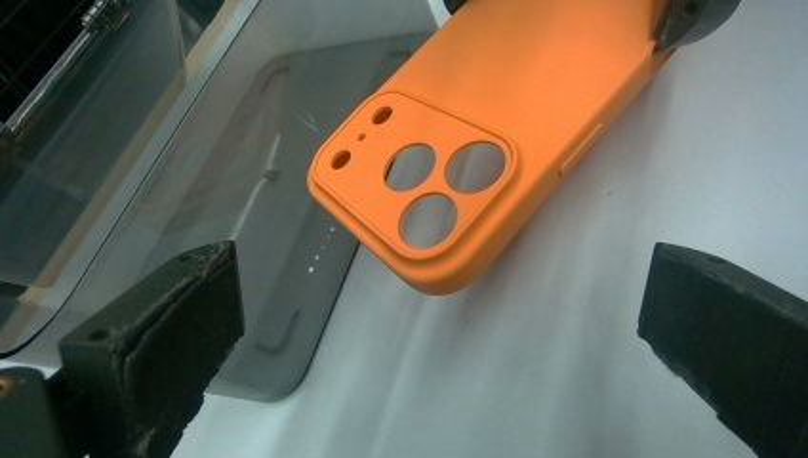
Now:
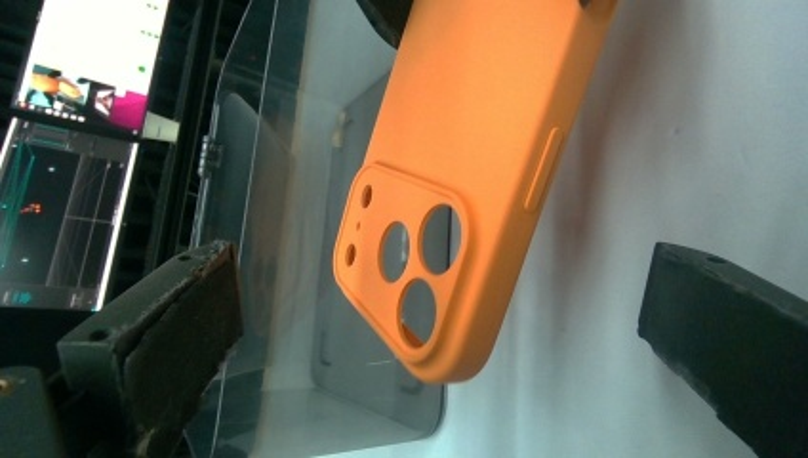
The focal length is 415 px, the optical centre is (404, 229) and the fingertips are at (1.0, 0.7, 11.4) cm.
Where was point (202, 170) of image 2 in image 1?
[90, 21]
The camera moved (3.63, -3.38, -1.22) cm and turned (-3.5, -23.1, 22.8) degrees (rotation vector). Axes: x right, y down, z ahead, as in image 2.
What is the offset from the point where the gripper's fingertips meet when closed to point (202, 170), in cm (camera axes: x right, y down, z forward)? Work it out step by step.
In image 1: (90, 21)
Lens distortion: small
Without the rotation = (90, 21) rotated by (3.5, 23.1, -22.8) degrees = (247, 120)
Parallax in y = 120 - 170 = -50 px
Pixels from centre = 120 - 229 = -109 px
Depth = (focal length · move down - pixels from centre · move ahead) / parallax = (415 · (-3.38) - (-109) · (-1.22)) / (-50) = (-1402.7 - 132.98) / (-50) = -1535.68 / (-50) = 30.7 cm
Right of the camera = (x - centre x) · depth / focal length = (202 - 404) · 30.7 / 415 = -14.9 cm
Down from the camera = (y - centre y) · depth / focal length = (170 - 229) · 30.7 / 415 = -4.4 cm
From the fingertips = (right, down, depth) - fingertips = (-14.9, -4.4, 30.7) - (1.0, 0.7, 11.4) = (-15.9, -5.1, 19.3) cm
If I closed now, would that point be between the fingertips? no
